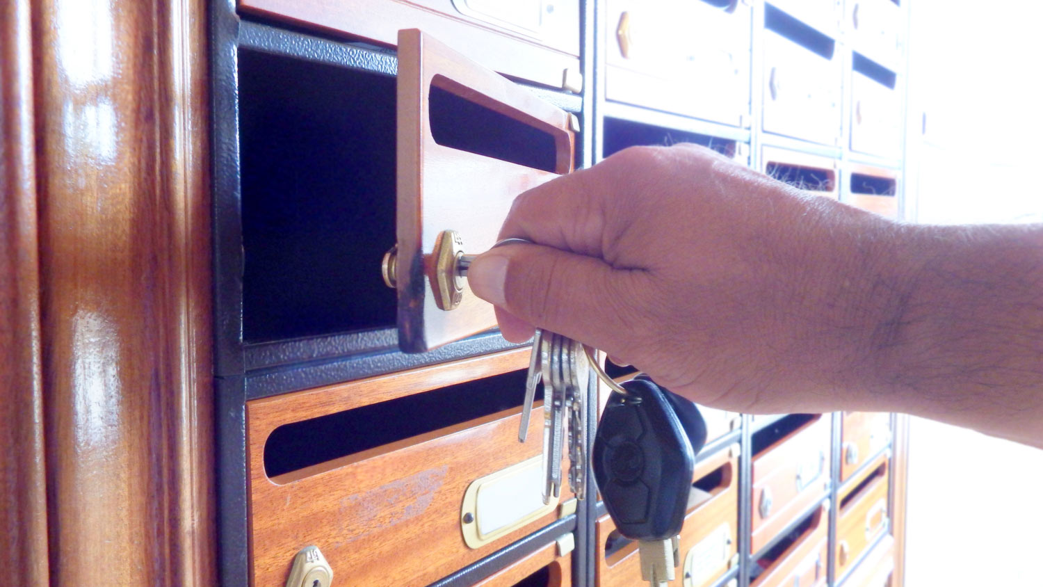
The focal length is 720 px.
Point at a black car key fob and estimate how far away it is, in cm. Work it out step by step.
Position in the image: (644, 462)
Endpoints: (640, 378), (650, 539)
Apparent span = √((650 - 640)² + (539 - 378)²) = 161 px
Physical span ≈ 5.0 cm
Distance = focal length · physical span / apparent span = 720 · 5.0 / 161 = 22.4 cm
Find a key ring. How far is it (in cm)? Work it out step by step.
Position in the image: (586, 347)
Endpoints: (503, 239), (619, 393)
Apparent span = √((619 - 503)² + (393 - 239)²) = 193 px
Physical span ≈ 5.9 cm
Distance = focal length · physical span / apparent span = 720 · 5.9 / 193 = 22.0 cm
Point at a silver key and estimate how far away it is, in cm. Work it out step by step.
Position in the image: (558, 409)
Endpoints: (554, 334), (560, 494)
Apparent span = √((560 - 554)² + (494 - 334)²) = 160 px
Physical span ≈ 4.8 cm
Distance = focal length · physical span / apparent span = 720 · 4.8 / 160 = 21.6 cm
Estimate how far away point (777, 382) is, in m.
0.218
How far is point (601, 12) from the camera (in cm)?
32.3
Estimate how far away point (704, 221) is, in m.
0.204
